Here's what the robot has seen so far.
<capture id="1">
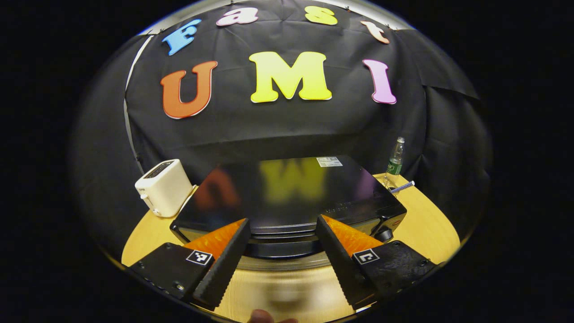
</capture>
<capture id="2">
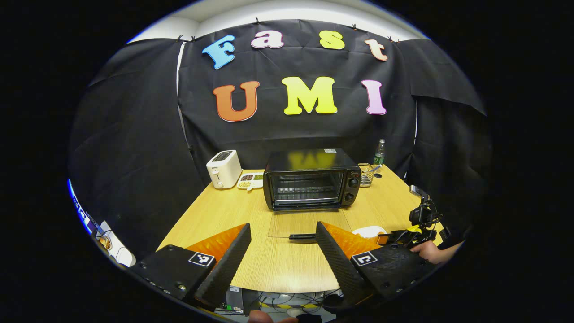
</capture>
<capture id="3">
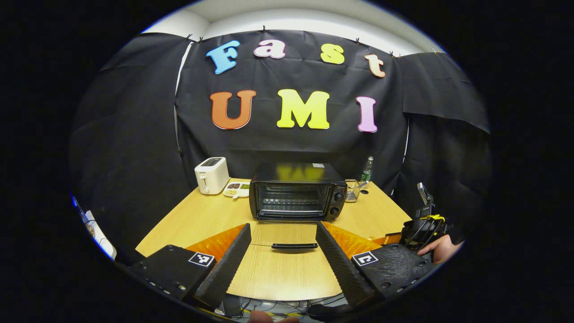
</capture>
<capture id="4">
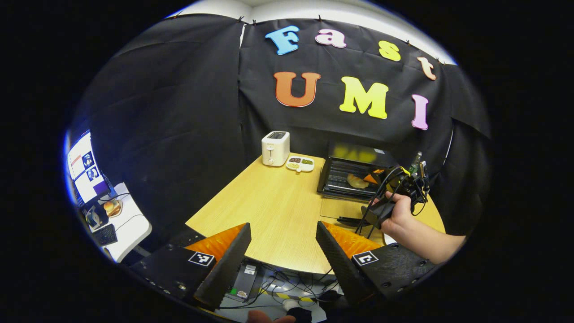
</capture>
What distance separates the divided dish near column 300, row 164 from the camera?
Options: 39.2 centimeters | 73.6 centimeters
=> 73.6 centimeters
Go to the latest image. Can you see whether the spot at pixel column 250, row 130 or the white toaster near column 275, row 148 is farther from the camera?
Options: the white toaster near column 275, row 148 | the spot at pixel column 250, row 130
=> the spot at pixel column 250, row 130
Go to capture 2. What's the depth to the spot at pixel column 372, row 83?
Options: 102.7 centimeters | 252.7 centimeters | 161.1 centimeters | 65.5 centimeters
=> 65.5 centimeters
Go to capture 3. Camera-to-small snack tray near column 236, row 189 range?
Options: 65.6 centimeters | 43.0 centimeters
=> 65.6 centimeters
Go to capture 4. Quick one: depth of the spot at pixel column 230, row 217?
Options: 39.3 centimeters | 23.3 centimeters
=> 39.3 centimeters
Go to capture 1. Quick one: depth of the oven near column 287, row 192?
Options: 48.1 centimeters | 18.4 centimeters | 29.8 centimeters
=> 18.4 centimeters
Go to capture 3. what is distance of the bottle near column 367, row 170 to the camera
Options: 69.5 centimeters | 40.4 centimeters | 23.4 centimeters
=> 69.5 centimeters
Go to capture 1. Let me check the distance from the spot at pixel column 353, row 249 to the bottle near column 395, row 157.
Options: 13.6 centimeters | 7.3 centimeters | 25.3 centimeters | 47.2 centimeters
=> 47.2 centimeters
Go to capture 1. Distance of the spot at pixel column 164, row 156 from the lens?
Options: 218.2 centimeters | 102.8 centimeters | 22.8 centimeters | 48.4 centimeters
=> 48.4 centimeters
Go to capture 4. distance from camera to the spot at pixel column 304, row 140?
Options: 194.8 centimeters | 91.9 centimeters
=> 91.9 centimeters
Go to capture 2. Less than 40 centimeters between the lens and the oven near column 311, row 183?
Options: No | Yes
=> No
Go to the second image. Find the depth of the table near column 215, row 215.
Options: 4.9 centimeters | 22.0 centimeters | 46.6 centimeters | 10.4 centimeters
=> 46.6 centimeters
